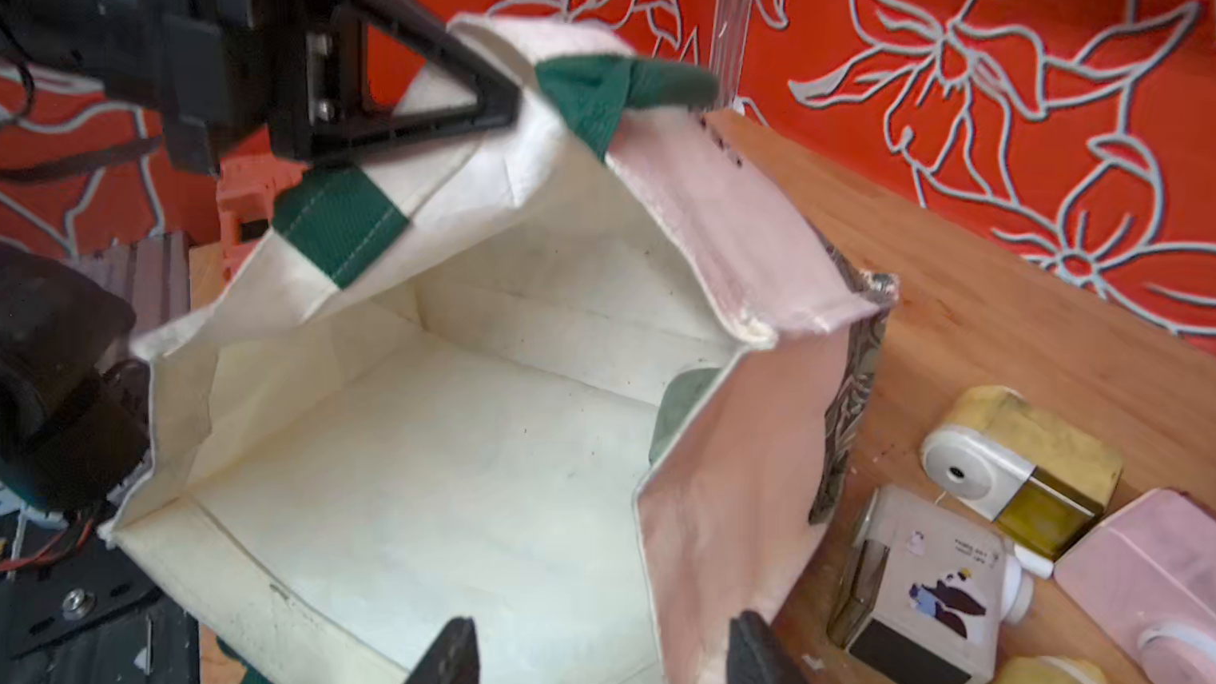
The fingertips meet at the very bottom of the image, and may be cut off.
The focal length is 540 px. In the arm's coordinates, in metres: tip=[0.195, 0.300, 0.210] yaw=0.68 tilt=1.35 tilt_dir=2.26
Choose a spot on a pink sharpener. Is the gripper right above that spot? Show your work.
Pink sharpener: pixel (1206, 606)
Spot straight below the gripper: below the picture
Gap right in the picture ~ 0.266 m
Gap up in the picture ~ 0.077 m
Picture right, in the arm's axes = (cos(yaw), sin(yaw)) = (cos(0.68), sin(0.68)) = (0.778, 0.629)
Picture up, in the arm's axes = (-sin(yaw), cos(yaw)) = (-0.629, 0.778)
Move = gap right * picture right + gap up * picture up = 0.266 * (0.778, 0.629) + 0.077 * (-0.629, 0.778) = (0.159, 0.227) m
Target = tip + move = (0.195, 0.300) + (0.159, 0.227) = (0.354, 0.527) m
Length of the move = sqrt(0.159**2 + 0.227**2) = 0.277 m
Lined up (within 0.02 m)? 0.277 >= 0.02, so no
